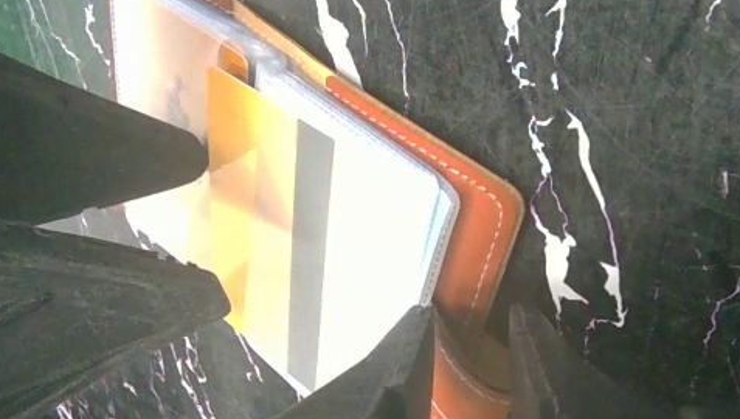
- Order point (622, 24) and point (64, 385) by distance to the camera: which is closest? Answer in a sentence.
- The nearer one is point (622, 24).
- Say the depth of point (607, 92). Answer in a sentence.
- That's 116 millimeters.
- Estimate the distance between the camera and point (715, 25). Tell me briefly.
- Roughly 99 millimeters.
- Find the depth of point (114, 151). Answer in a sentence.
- The camera is 200 millimeters from point (114, 151).
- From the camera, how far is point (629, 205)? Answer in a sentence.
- It's roughly 120 millimeters from the lens.
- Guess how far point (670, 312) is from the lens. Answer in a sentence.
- It's about 120 millimeters away.
